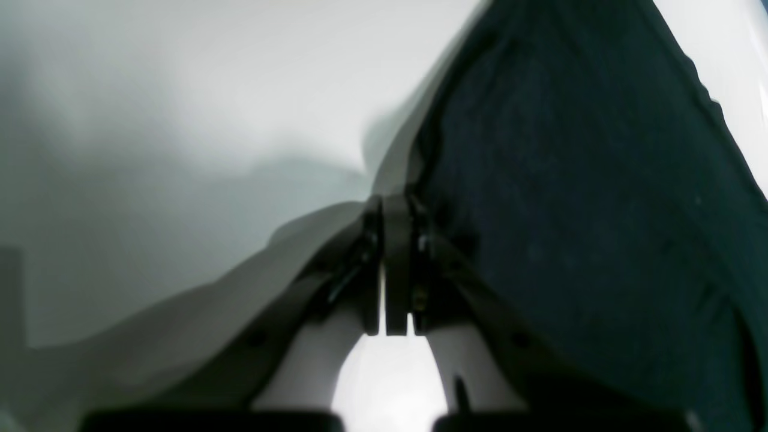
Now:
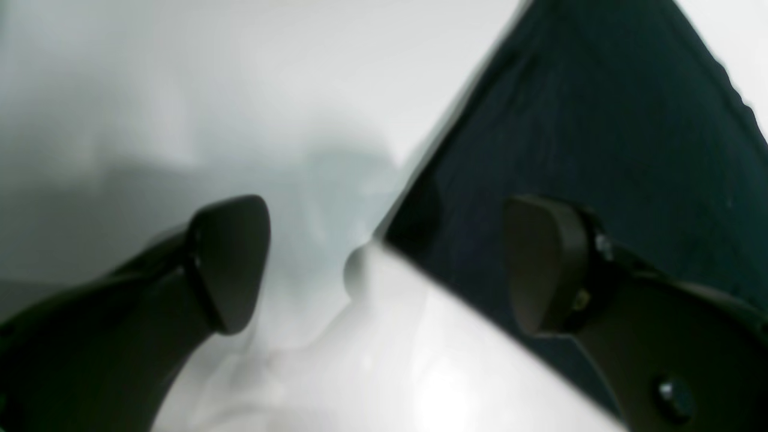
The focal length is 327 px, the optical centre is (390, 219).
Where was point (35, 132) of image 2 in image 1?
out of view
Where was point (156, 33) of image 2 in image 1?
out of view
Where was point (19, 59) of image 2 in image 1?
out of view
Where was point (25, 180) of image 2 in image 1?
out of view
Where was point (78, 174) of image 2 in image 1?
out of view
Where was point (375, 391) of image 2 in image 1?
out of view
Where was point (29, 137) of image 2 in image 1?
out of view
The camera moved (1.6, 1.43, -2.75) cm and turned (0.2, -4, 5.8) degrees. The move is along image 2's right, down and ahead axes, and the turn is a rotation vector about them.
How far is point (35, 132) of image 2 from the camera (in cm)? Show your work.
Match in image 1: out of view, so can't triangulate
Depth: about 10.5 cm
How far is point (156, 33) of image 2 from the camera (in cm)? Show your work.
Match in image 1: out of view, so can't triangulate
Depth: about 12.2 cm
